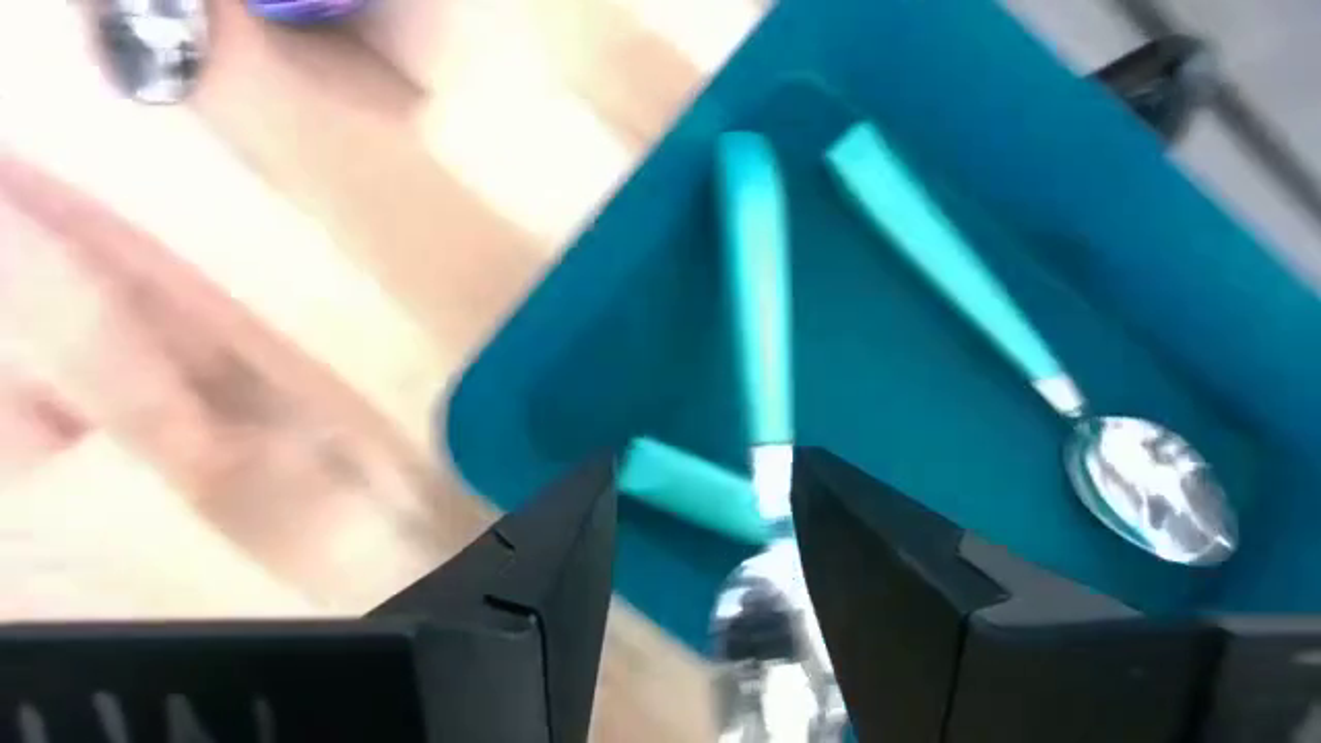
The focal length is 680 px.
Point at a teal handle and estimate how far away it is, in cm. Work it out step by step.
Location: (750, 186)
Opposite edges: (730, 290), (789, 284)
Apparent span = sqrt((789 - 730)^2 + (290 - 284)^2) = 59 px
True span ≈ 1.8 cm
Depth = focal length * true span / apparent span = 680 * 1.8 / 59 = 20.7 cm
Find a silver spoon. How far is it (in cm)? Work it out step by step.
Location: (1148, 488)
Opposite edges: (828, 164), (1222, 560)
Apparent span = sqrt((1222 - 828)^2 + (560 - 164)^2) = 559 px
True span ≈ 20.1 cm
Depth = focal length * true span / apparent span = 680 * 20.1 / 559 = 24.5 cm
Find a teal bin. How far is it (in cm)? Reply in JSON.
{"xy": [1177, 318], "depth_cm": 22.8}
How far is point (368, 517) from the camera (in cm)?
21.2
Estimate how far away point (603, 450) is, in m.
0.223
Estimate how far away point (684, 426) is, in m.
0.227
